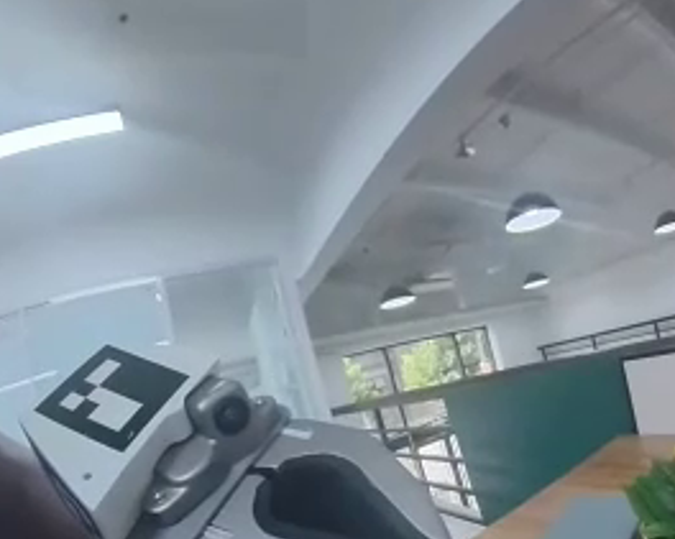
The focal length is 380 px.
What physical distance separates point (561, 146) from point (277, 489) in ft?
15.611

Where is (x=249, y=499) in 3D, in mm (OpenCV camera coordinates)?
(-43, 92, 151)

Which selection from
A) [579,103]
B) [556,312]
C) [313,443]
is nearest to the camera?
[313,443]

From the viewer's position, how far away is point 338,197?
8.714 ft

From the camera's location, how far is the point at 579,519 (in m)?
0.432

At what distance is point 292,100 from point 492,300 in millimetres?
3851

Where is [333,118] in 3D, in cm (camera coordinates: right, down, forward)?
(-5.7, -97.9, 269.0)

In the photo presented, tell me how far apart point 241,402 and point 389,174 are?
211.5 centimetres

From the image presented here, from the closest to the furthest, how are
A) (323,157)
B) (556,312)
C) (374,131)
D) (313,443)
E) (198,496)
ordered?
(198,496)
(313,443)
(374,131)
(323,157)
(556,312)

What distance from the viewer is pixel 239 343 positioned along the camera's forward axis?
391.2 centimetres

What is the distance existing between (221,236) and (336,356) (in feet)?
7.905

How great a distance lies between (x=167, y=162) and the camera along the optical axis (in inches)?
129.38

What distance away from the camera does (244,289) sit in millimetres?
3912

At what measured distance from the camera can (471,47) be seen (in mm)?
1389

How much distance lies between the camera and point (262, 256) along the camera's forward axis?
3647 millimetres

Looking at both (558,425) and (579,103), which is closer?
(558,425)

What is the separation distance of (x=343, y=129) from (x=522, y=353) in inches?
156.97

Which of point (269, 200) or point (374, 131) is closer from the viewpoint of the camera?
point (374, 131)

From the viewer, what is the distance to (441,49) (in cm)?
158.2

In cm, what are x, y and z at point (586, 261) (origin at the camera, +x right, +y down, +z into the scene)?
(354.5, -31.4, 499.2)

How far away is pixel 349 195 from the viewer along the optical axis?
2.502 m

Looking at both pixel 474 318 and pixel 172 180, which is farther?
pixel 474 318

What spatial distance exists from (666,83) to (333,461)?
4679 millimetres
